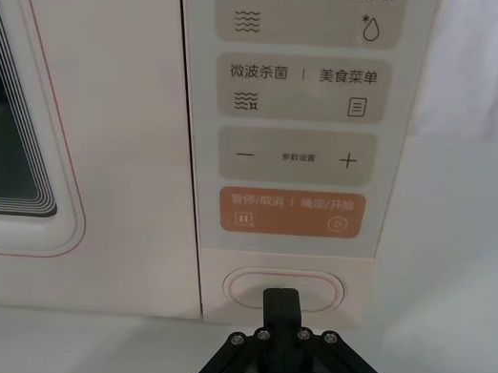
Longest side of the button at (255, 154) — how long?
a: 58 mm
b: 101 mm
a
